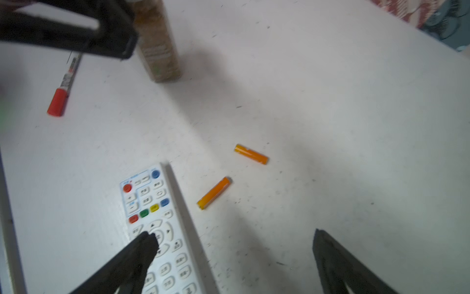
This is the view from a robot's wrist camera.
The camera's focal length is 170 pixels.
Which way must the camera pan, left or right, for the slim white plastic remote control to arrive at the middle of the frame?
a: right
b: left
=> b
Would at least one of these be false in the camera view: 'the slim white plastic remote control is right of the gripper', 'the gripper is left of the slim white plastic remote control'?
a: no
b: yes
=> b
